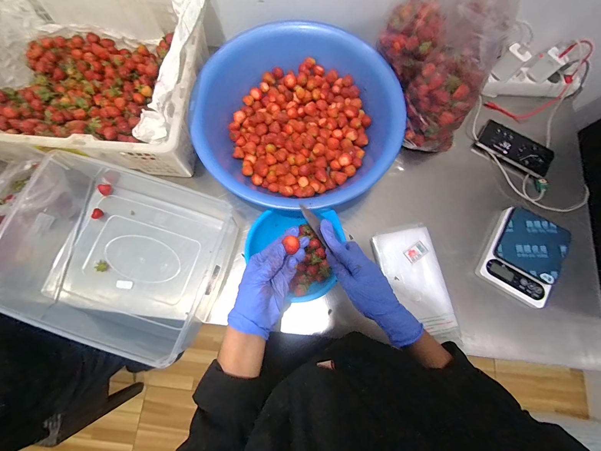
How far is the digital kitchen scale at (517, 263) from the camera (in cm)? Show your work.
Edge pixels: (543, 217), (507, 293)
Real size parallel to the image plane ~ 17.7 cm
Size in the image = sqrt((543 - 507)**2 + (293 - 217)**2) = 84 px
Focal length ~ 280 px
Distance = focal length * real size / size in the image = 280 * 17.7 / 84 = 59.0 cm
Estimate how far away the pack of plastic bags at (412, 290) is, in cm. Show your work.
Edge pixels: (405, 228), (442, 342)
Real size parallel to the image plane ~ 24.7 cm
Size in the image = sqrt((442 - 405)**2 + (342 - 228)**2) = 120 px
Distance = focal length * real size / size in the image = 280 * 24.7 / 120 = 57.6 cm
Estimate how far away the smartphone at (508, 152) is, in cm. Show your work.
Edge pixels: (478, 133), (549, 169)
Real size parallel to the image plane ~ 18.6 cm
Size in the image = sqrt((549 - 478)**2 + (169 - 133)**2) = 80 px
Distance = focal length * real size / size in the image = 280 * 18.6 / 80 = 65.1 cm
